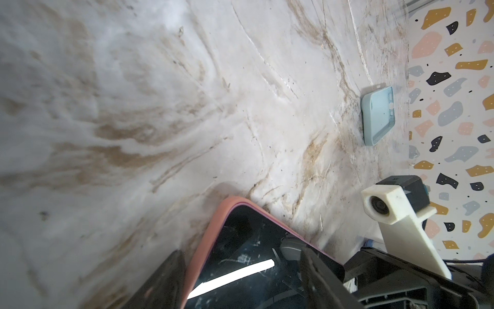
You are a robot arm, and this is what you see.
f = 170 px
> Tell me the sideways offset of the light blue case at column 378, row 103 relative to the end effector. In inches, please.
9.3 in right
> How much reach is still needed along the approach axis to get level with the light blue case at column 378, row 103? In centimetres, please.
about 24.6 cm
